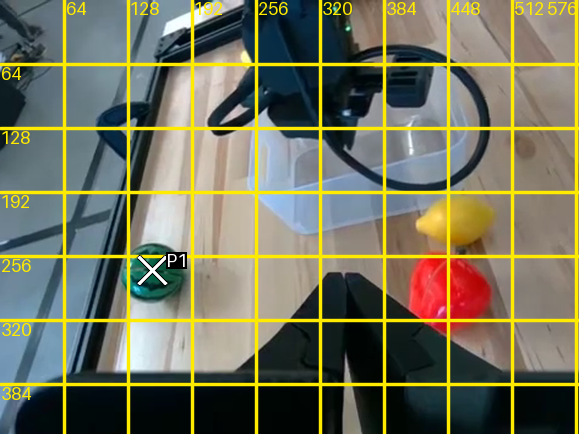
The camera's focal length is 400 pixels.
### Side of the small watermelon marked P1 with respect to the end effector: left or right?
left

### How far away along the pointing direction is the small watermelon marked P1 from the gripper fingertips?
264 millimeters

